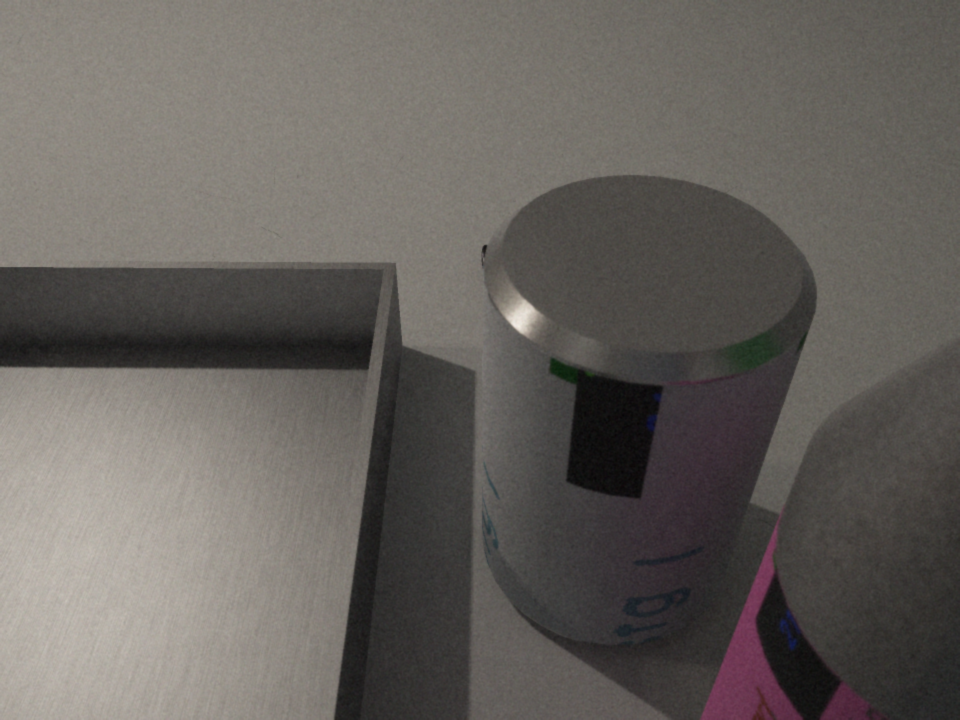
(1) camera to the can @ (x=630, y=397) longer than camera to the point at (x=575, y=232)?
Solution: No.
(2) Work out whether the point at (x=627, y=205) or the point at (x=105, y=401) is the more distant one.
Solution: The point at (x=105, y=401).
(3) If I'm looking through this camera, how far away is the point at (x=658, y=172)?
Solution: 428 mm.
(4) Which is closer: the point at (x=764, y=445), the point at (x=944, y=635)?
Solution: The point at (x=944, y=635).
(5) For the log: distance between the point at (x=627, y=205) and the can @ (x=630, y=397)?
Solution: 56 mm.
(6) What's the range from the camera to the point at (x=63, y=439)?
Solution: 294 mm.
